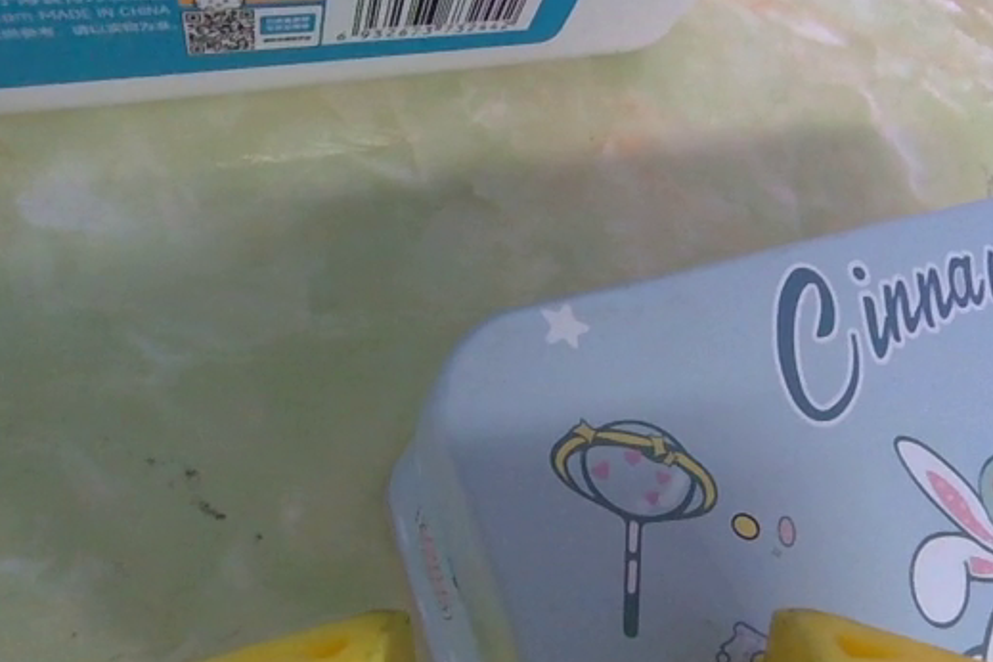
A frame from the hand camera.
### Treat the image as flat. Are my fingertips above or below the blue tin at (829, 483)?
below

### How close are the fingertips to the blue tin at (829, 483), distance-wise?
about 3.7 cm

